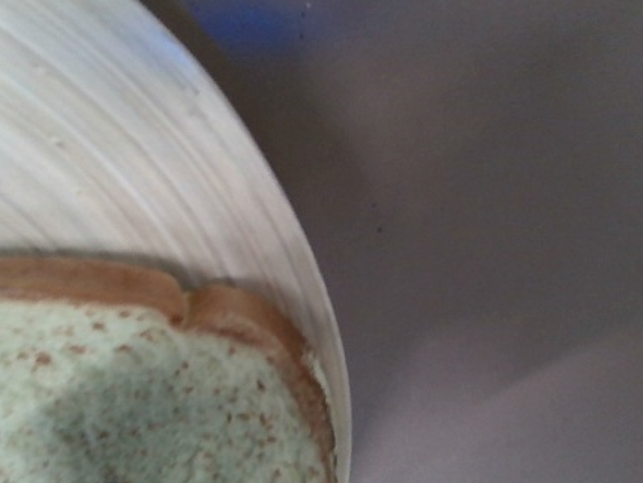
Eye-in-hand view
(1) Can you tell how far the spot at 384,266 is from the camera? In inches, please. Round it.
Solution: 7 in
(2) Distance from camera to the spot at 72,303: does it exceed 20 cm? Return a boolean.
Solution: false
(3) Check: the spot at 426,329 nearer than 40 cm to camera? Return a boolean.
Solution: true
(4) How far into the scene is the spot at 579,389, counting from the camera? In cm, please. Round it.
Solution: 20 cm
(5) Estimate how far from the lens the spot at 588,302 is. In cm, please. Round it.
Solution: 19 cm
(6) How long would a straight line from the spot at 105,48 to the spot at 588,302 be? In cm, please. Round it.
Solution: 16 cm
